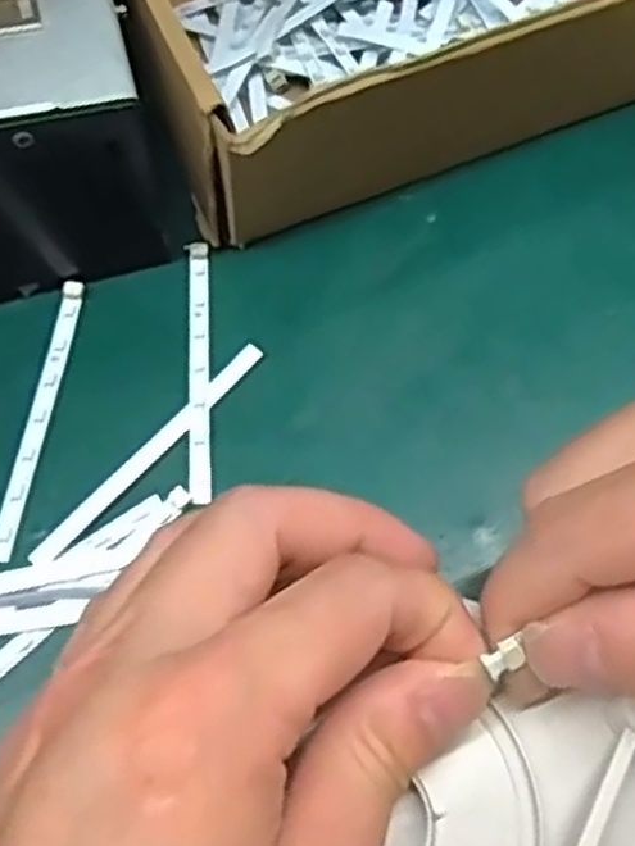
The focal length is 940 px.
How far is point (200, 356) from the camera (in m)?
0.293
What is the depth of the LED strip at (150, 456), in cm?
28.2
